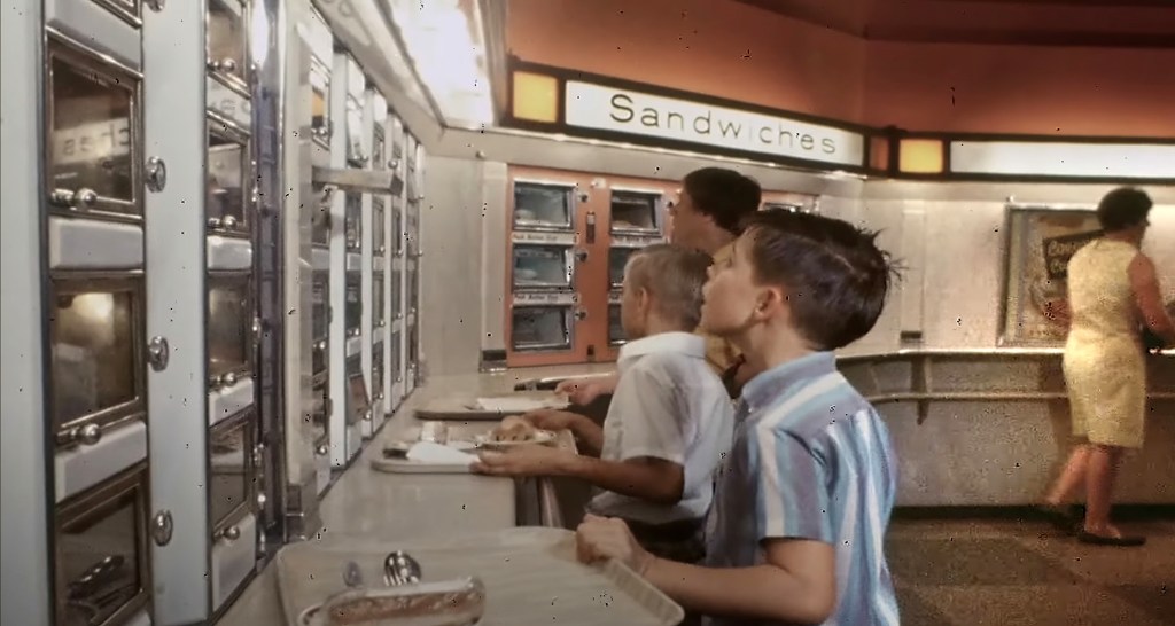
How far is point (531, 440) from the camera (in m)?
2.259
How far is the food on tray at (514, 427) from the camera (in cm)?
226.4
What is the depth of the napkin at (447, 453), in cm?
209.6
